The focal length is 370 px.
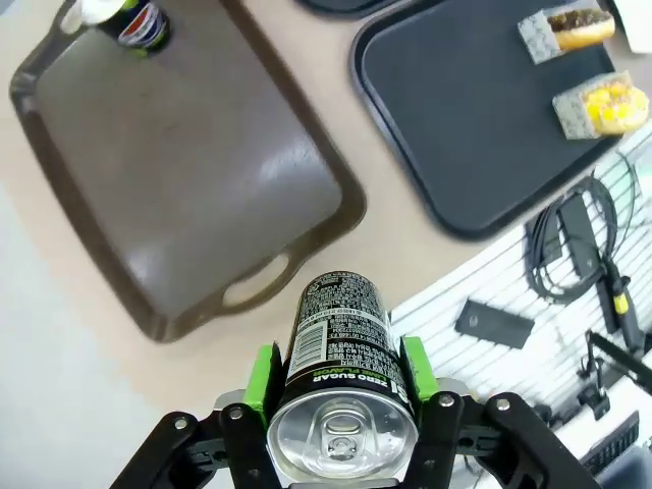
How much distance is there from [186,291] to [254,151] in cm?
17.2

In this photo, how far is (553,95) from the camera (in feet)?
1.197

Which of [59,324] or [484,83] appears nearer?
[484,83]

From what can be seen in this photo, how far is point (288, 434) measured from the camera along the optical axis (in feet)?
0.411

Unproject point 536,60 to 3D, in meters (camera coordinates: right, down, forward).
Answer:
(0.251, -0.226, 0.350)

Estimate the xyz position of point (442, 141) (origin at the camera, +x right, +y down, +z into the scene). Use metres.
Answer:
(0.126, -0.117, 0.374)

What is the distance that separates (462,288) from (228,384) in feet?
1.291

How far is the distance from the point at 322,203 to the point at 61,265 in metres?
0.334

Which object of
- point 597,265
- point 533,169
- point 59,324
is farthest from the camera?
point 597,265

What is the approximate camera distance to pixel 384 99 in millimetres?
361

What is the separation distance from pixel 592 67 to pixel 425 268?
0.360 meters

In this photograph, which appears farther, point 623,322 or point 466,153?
point 623,322

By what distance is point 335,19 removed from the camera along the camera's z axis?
337 mm

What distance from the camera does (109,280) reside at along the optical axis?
0.365 meters

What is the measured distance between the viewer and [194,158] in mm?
360

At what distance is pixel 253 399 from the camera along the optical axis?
13.2 cm

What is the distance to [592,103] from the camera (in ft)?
1.044
